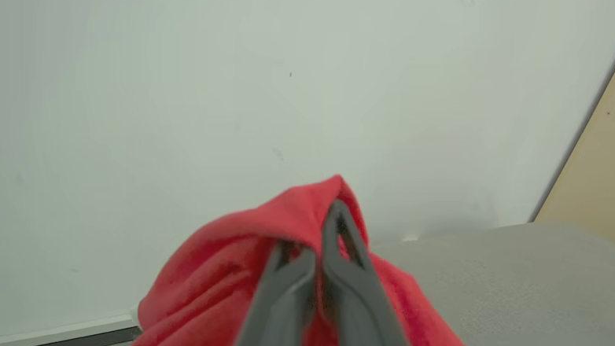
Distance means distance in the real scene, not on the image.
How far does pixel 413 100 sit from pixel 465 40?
0.20m

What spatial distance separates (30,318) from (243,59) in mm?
580

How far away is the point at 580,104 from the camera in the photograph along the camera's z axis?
4.412ft

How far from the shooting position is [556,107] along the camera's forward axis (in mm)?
1331

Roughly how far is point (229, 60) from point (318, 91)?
197mm

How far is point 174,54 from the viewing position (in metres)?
0.60

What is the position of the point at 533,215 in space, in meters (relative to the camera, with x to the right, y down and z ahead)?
(0.951, 0.177, 1.584)

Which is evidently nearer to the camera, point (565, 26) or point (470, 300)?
point (470, 300)

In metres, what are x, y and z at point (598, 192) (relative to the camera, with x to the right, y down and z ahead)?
(1.025, 0.068, 1.317)

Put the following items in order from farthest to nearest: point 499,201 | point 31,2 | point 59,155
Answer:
point 499,201
point 59,155
point 31,2

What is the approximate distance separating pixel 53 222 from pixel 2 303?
0.17m

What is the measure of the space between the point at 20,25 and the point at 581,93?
5.112 ft

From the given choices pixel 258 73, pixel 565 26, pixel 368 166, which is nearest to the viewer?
pixel 258 73

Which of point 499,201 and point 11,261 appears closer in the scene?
point 11,261

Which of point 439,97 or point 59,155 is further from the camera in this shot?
point 439,97

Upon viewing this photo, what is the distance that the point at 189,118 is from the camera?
2.147 ft

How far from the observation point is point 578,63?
1.28m

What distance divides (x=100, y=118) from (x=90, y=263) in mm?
265

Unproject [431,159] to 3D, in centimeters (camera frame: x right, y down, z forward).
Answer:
(34.7, -3.8, 106.7)

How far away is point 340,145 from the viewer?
86.6cm

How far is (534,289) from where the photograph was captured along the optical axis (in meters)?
0.72

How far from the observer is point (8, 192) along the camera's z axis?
54.9cm

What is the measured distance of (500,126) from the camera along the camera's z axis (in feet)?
3.89
